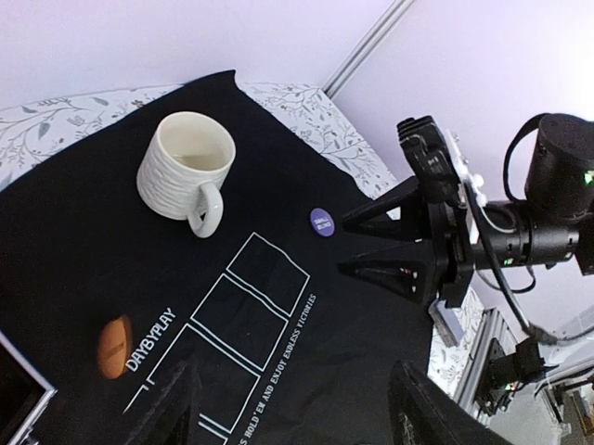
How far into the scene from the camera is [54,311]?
220 mm

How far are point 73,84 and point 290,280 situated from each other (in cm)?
40.0

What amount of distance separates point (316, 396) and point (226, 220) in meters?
0.237

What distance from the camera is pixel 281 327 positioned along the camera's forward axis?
0.347m

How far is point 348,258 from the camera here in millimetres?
473

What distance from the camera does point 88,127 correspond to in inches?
13.30

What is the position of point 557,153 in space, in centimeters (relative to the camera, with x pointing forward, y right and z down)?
(14.6, 16.3, -4.0)

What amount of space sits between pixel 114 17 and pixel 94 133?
0.151 m

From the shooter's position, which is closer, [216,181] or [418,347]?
[216,181]

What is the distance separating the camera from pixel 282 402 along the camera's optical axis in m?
0.295

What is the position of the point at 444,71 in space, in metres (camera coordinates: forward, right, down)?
(0.612, 0.341, -0.334)

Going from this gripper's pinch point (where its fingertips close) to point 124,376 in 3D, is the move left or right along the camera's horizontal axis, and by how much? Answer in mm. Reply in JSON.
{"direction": "left", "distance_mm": 150}

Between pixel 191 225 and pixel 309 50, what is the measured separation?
487 mm

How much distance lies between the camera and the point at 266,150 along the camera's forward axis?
0.505 m

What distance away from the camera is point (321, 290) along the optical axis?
0.410 metres

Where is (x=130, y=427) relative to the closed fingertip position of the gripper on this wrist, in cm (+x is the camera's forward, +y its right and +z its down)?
(-4.0, -3.7, -0.4)

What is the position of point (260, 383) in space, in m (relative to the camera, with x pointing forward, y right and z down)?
(0.296, -0.035, 0.170)

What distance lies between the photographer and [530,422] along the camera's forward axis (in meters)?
0.528

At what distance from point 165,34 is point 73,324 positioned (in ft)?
1.265

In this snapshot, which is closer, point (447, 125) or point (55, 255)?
point (55, 255)

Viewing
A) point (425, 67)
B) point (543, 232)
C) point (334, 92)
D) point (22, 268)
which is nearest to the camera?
point (543, 232)

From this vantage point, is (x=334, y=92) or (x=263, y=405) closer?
(x=263, y=405)

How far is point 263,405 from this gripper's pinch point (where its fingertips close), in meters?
0.236

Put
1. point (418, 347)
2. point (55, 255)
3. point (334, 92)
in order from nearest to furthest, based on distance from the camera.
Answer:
point (55, 255) < point (418, 347) < point (334, 92)

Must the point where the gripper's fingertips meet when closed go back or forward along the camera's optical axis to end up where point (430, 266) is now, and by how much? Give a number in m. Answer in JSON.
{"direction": "forward", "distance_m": 0.104}

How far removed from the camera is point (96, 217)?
290 mm

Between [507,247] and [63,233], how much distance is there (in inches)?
15.53
